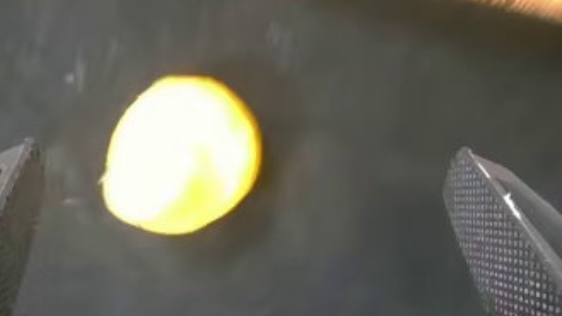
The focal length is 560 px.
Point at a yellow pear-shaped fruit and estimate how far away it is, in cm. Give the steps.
Location: (181, 169)
Opposite edges: (159, 232), (210, 80)
Span in the image = √((210 − 159)² + (232 − 80)²) = 160 px
True span ≈ 7.1 cm
Distance = focal length × true span ÷ span in the image = 560 × 7.1 ÷ 160 = 24.9 cm
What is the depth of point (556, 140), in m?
0.255
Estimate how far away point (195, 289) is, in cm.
29.4
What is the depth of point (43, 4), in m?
0.293
